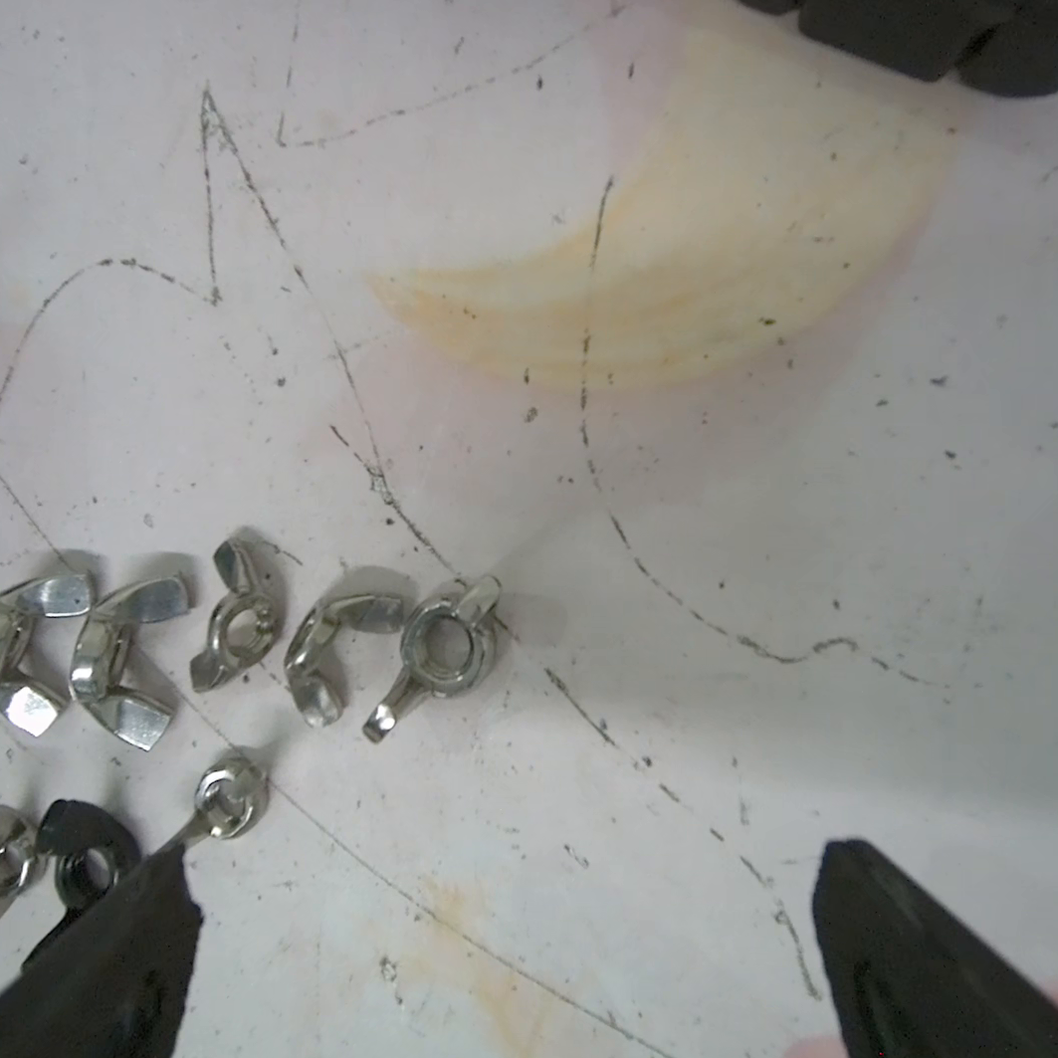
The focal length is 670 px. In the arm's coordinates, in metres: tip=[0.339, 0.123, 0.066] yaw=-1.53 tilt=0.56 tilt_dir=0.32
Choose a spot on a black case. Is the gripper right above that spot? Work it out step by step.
Black case: at (1012, 1)
Going straight down, the gripper lands at: (546, 768)
Gap right in the image ≈ 0.077 m
Gap up in the image ≈ 0.124 m
Image right, in the arm's axes = (cos(yaw), sin(yaw)) = (cos(-1.53), sin(-1.53)) = (0.041, -0.999)
Image up, in the arm's axes = (-sin(yaw), cos(yaw)) = (0.999, 0.041)
Move = gap right × image right + gap up × image up = 0.077 × (0.041, -0.999) + 0.124 × (0.999, 0.041) = (0.127, -0.072) m
Target = tip + move = (0.339, 0.123) + (0.127, -0.072) = (0.466, 0.051) m
Distance to move = √(0.127² + (-0.072)²) = 0.146 m
Lined up (within 0.02 m)? 0.146 ≥ 0.02, so no
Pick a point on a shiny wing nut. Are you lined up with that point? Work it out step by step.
Shiny wing nut: at (17, 694)
Going straight down, the gripper lands at: (546, 768)
Gap right in the image ≈ -0.129 m
Gap up in the image ≈ 0.011 m
Image right, in the arm's axes = (cos(yaw), sin(yaw)) = (cos(-1.53), sin(-1.53)) = (0.041, -0.999)
Image up, in the arm's axes = (-sin(yaw), cos(yaw)) = (0.999, 0.041)
Move = gap right × image right + gap up × image up = -0.129 × (0.041, -0.999) + 0.011 × (0.999, 0.041) = (0.006, 0.129) m
Target = tip + move = (0.339, 0.123) + (0.006, 0.129) = (0.345, 0.252) m
Distance to move = √(0.006² + 0.129²) = 0.129 m
Lined up (within 0.02 m)? 0.129 ≥ 0.02, so no
